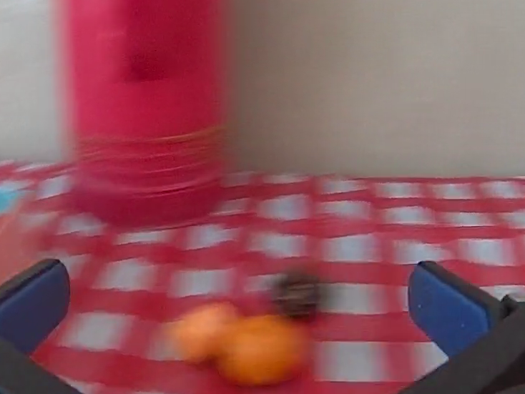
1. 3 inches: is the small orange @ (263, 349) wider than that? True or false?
false
